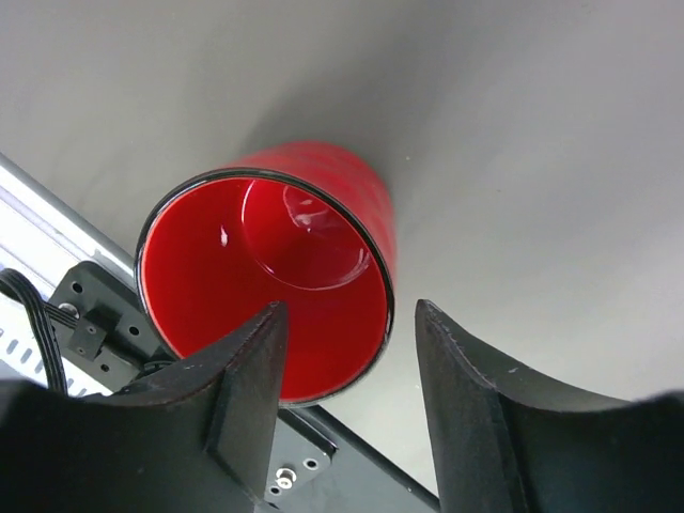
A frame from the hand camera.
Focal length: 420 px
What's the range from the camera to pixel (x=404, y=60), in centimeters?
Looks like 18.0 centimeters.
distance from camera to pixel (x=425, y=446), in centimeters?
The depth is 26.6 centimeters.
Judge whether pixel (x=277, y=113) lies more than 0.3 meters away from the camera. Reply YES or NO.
NO.
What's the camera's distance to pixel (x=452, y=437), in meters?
The depth is 0.093 meters.
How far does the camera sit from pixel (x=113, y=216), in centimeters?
23.1 centimeters, roughly.
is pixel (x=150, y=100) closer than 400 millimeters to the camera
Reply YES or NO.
YES.
